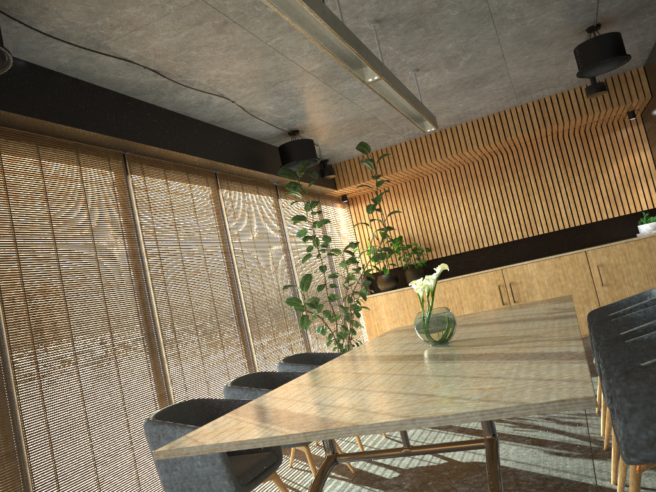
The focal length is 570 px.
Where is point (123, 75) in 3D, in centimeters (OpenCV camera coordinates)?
(-163, -137, 454)

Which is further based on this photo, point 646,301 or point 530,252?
point 530,252

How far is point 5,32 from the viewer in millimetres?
3600

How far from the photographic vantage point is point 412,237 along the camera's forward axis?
9.96m

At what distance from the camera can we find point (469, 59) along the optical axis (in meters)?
5.92

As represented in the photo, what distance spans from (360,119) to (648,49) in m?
3.59

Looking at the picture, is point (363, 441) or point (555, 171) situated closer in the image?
point (363, 441)

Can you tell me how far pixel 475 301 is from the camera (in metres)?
8.97

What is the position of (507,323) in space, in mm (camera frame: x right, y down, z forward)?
(1347, 586, 4275)

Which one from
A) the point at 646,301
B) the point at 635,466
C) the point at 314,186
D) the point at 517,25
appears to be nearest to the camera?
the point at 635,466

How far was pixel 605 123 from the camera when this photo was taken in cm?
873

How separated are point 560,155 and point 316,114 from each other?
4556 millimetres

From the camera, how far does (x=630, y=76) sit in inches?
302

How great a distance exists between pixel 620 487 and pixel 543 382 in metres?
1.31

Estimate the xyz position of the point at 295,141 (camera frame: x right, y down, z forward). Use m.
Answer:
(-0.40, -1.25, 6.83)

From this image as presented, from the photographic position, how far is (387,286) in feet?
31.7

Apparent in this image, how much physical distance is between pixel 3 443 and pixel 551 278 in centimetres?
741

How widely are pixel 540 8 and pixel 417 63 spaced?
1.21m

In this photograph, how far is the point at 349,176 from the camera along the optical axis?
919cm

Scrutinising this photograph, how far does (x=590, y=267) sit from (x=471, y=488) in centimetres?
563

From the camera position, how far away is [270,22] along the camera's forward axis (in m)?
4.22

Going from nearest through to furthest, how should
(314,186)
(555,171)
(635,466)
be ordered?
(635,466), (314,186), (555,171)
